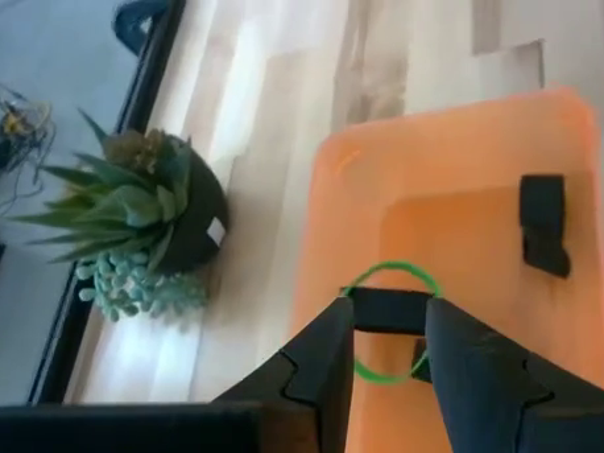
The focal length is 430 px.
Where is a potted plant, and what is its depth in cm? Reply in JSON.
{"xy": [141, 210], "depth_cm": 23.5}
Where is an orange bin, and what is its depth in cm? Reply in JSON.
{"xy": [417, 173], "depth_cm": 24.3}
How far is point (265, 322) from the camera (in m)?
0.281
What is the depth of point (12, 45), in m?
2.966
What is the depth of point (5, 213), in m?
2.255
